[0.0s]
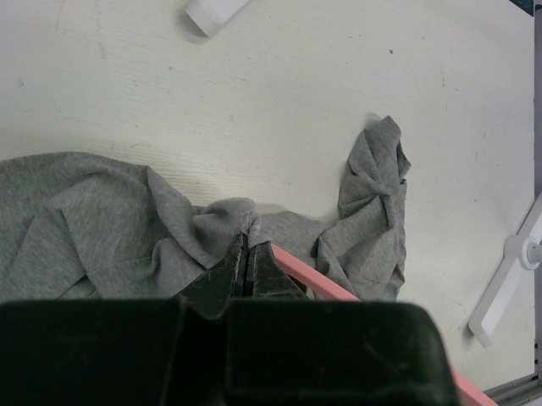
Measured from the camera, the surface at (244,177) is 0.327 metres away.
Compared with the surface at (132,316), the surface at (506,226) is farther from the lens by 0.529 metres.
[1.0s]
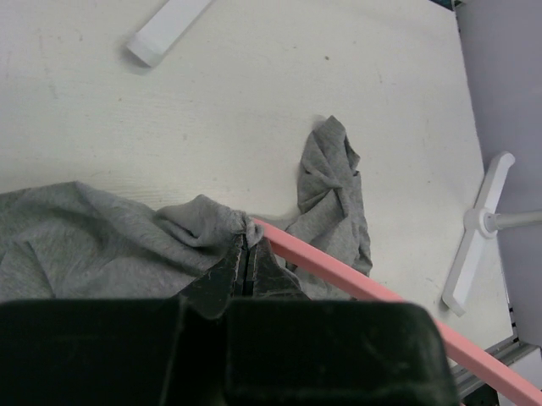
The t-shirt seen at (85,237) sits 0.260 metres from the camera.
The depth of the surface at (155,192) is 0.323 metres.
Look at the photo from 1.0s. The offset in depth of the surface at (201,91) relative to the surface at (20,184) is 0.095 metres.
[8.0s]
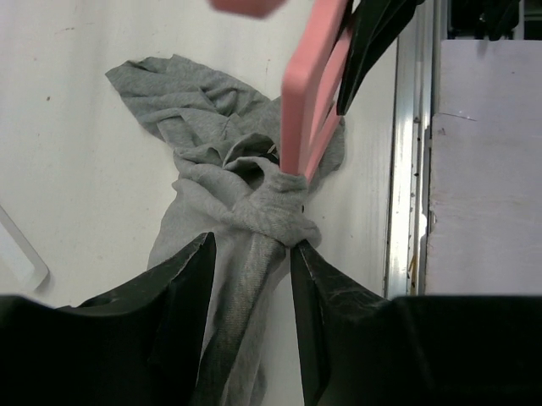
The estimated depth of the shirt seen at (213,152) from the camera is 0.372 metres.
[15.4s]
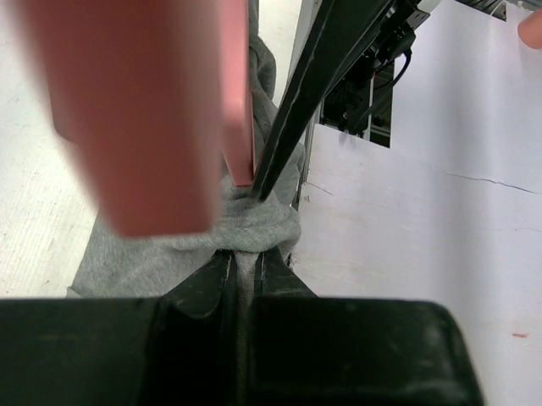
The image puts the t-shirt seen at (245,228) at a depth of 0.123 metres.
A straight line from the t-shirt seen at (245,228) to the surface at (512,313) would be 0.510 metres long.
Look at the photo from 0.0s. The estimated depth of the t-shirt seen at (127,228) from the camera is 0.241 metres.
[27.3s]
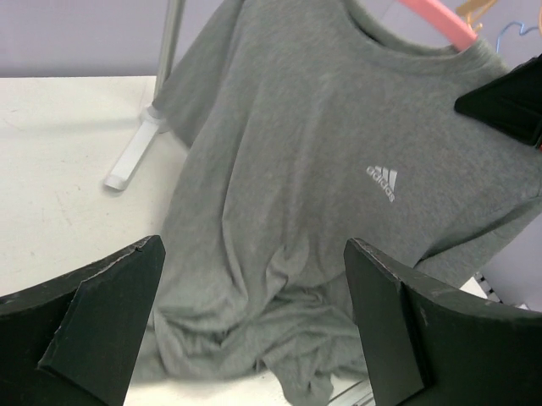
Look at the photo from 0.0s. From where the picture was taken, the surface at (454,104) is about 0.496 metres away.
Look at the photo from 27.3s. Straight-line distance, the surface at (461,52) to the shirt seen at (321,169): 0.183 metres.
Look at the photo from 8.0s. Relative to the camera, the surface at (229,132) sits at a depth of 0.387 metres.
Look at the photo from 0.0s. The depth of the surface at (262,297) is 0.079 metres.
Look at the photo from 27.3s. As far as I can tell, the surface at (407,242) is 0.370 metres from the camera.
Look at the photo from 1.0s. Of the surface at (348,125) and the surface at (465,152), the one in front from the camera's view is the surface at (348,125).
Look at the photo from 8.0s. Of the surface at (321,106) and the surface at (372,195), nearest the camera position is the surface at (321,106).
